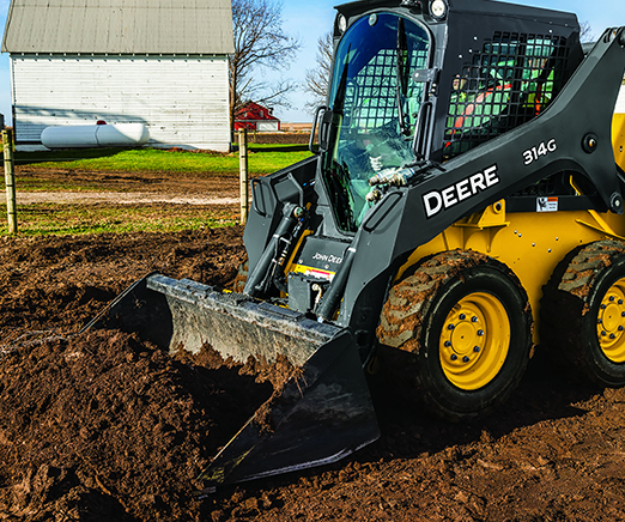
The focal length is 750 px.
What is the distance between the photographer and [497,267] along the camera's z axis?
4.48 meters

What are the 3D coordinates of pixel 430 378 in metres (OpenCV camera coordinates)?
(0.66, 0.66, 4.24)

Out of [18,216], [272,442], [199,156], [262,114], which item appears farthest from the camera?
[262,114]

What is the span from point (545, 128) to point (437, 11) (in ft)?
3.34

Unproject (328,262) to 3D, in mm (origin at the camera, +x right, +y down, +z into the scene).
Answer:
(107, 11, 4936)

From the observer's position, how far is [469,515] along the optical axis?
355 centimetres

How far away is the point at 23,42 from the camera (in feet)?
112

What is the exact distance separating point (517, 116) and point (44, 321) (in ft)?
15.4

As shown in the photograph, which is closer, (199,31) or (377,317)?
(377,317)

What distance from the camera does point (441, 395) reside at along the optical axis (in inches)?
170

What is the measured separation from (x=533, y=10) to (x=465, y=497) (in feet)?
10.4

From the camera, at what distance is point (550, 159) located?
190 inches

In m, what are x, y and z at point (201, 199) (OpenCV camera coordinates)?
(-2.67, -1.49, 18.28)

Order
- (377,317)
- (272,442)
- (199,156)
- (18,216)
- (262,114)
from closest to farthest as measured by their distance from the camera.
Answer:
(272,442), (377,317), (18,216), (199,156), (262,114)

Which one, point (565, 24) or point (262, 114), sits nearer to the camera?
point (565, 24)

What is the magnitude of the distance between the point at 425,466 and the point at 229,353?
5.11ft

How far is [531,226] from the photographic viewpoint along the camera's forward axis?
500 cm

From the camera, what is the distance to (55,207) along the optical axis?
1571 centimetres

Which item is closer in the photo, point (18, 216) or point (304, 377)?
point (304, 377)

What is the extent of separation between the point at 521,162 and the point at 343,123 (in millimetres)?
1375

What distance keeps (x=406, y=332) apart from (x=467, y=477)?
82 cm

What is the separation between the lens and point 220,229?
1252 centimetres

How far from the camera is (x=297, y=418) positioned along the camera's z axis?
3825 millimetres
